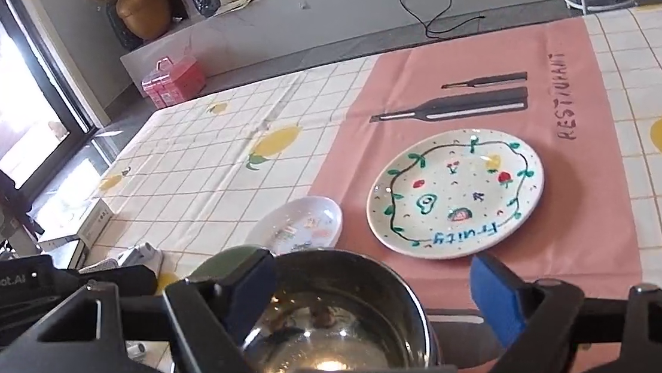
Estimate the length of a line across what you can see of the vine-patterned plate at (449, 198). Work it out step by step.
Physical size ≈ 14.8 cm
Edges: (370, 227), (540, 161)
Size in the image = √((540 − 370)² + (227 − 161)²) = 182 px
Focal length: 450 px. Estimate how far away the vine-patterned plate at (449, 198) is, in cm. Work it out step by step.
Distance from the camera = focal length × physical size ÷ size in the image = 450 × 14.8 ÷ 182 = 36.6 cm
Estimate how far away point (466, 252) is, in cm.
30.6
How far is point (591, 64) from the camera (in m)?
0.45
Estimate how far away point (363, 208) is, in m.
0.40
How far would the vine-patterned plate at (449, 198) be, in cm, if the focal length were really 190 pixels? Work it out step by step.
Distance from the camera = focal length × physical size ÷ size in the image = 190 × 14.8 ÷ 182 = 15.5 cm
